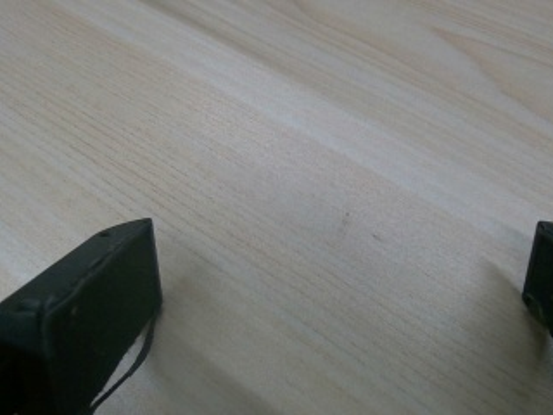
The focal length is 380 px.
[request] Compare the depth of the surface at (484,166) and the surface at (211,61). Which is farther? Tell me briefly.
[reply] I'd go with the surface at (211,61).
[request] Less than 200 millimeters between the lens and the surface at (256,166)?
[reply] Yes
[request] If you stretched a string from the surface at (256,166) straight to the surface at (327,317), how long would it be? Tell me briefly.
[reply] Approximately 50 millimeters.
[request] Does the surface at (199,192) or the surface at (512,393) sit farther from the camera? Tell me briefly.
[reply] That would be the surface at (199,192).
